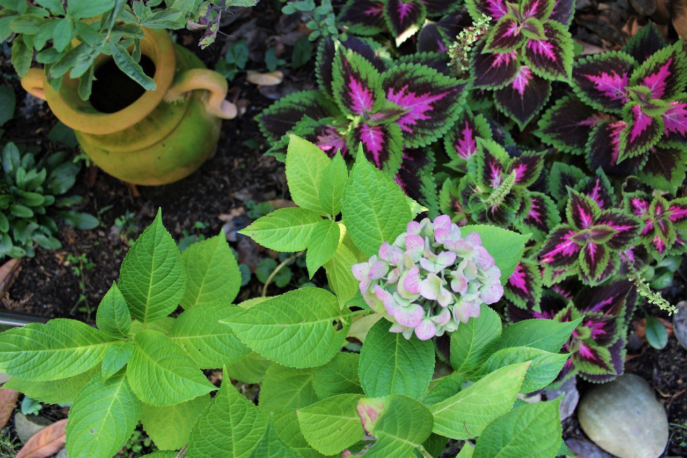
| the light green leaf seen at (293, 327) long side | 11.9 cm |
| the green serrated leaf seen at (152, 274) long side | 11.4 cm |
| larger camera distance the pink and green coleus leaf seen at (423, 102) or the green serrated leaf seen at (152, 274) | The pink and green coleus leaf |
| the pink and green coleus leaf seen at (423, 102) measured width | 9.1 cm |
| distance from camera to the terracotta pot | 110.7 cm |
